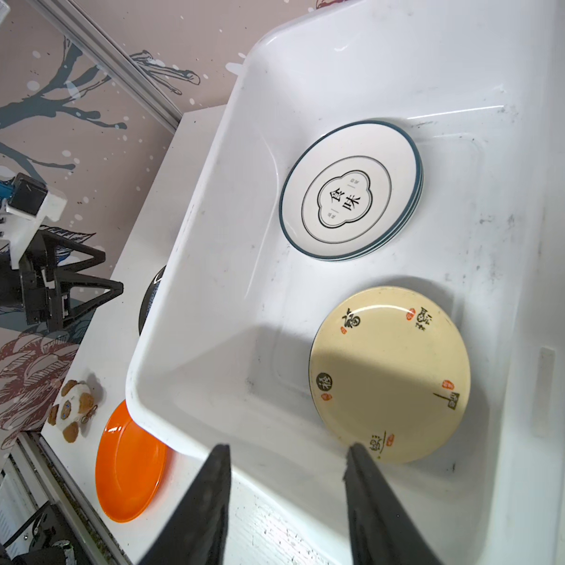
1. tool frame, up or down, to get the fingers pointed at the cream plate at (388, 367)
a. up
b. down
b.
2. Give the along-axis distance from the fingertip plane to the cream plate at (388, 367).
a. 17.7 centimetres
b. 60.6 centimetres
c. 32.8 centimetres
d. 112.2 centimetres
a.
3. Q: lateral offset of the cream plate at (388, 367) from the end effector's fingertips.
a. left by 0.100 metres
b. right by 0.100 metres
b.
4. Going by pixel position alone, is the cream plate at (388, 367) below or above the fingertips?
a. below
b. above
b.
